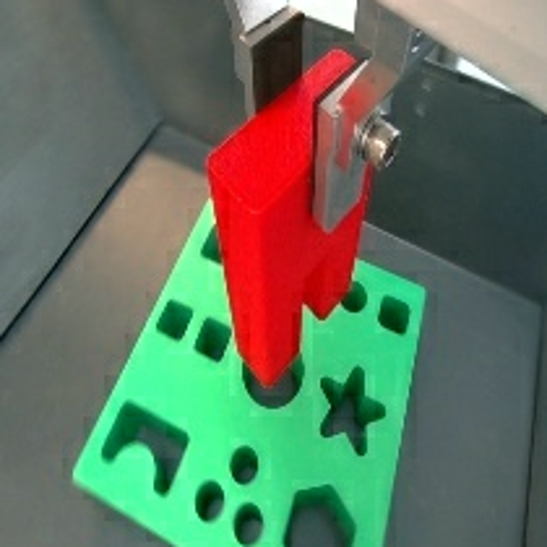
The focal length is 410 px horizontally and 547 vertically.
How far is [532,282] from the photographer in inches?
16.47

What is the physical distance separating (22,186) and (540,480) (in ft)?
1.793

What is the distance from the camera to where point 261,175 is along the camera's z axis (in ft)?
0.449

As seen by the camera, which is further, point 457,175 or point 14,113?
point 14,113

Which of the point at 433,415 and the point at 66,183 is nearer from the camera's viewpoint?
the point at 433,415

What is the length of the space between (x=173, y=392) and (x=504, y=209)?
0.342m

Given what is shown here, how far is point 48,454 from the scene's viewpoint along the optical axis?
373 mm

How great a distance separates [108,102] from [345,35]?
30.0 cm

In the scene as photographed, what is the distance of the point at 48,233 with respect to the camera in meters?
0.448

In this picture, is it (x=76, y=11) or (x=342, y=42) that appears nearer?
(x=342, y=42)

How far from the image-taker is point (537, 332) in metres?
0.415

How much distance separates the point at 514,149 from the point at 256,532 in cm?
34.1

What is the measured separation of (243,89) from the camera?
46.9 centimetres

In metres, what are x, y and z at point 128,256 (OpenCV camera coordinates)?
(-0.162, -0.015, 0.459)

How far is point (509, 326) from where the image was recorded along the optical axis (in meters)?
0.418

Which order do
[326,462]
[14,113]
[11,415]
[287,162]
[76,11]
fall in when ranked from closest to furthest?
1. [287,162]
2. [326,462]
3. [11,415]
4. [14,113]
5. [76,11]

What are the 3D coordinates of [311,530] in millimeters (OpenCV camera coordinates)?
(31, 159, 341)

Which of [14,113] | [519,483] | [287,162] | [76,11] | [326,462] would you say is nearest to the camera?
[287,162]

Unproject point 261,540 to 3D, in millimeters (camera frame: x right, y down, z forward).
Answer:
(-8, 144, 297)

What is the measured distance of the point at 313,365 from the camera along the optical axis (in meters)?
0.351

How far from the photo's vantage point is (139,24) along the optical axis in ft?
1.604

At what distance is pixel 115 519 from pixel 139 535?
0.023 metres

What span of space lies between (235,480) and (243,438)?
3.1 cm
